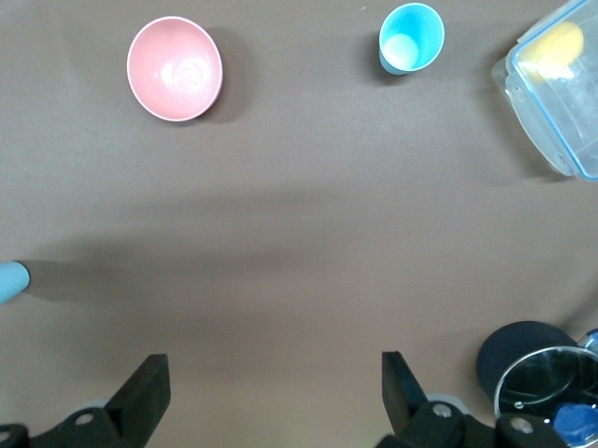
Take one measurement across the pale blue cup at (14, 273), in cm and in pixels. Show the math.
Physical span: about 5.7 cm
Opposite edges: (14, 261), (14, 295)
Apparent span = 295 - 261 = 34 px
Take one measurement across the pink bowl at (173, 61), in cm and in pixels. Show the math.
Physical span: about 13.2 cm
Opposite edges: (127, 69), (221, 69)
Apparent span = 221 - 127 = 94 px
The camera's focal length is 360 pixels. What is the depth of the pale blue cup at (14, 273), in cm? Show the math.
Depth = focal length * physical span / apparent span = 360 * 5.7 / 34 = 60.4 cm
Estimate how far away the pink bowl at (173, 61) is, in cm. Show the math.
Depth = focal length * physical span / apparent span = 360 * 13.2 / 94 = 50.6 cm
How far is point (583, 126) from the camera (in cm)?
46.2
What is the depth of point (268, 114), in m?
0.54
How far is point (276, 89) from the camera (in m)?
0.53
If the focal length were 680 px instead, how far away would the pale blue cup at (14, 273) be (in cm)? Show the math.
Depth = focal length * physical span / apparent span = 680 * 5.7 / 34 = 114.0 cm
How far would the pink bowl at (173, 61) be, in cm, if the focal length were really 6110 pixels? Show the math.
Depth = focal length * physical span / apparent span = 6110 * 13.2 / 94 = 858.0 cm
